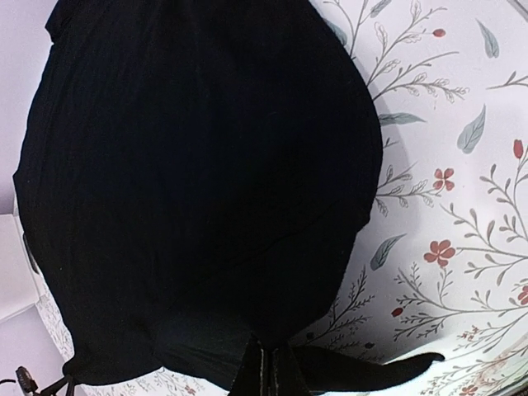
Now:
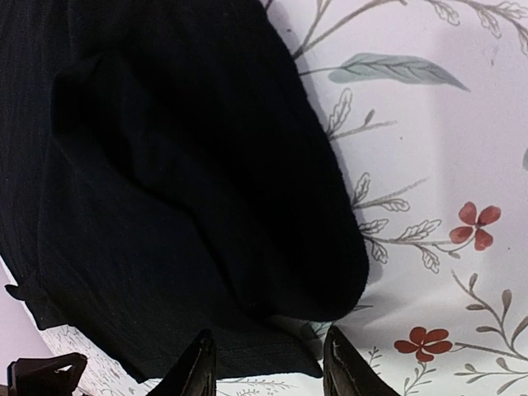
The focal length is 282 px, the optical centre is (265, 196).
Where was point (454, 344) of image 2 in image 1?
[456, 249]
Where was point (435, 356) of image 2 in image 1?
[448, 260]
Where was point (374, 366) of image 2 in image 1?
[417, 278]
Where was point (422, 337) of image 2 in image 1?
[437, 248]
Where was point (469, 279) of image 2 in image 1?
[449, 206]
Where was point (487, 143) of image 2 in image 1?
[439, 142]
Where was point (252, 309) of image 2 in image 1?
[342, 253]
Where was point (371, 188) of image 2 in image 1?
[393, 172]
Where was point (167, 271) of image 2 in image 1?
[285, 245]
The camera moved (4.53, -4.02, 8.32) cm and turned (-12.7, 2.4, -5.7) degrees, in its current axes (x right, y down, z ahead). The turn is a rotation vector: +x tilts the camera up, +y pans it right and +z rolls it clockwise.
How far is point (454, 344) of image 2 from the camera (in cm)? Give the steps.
In image 1: (456, 249)
Lens distortion: too large to triangulate
Depth by eye ≈ 7.2 cm
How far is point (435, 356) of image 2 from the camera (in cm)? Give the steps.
In image 1: (448, 260)
Lens distortion: too large to triangulate
Depth by eye ≈ 7.7 cm
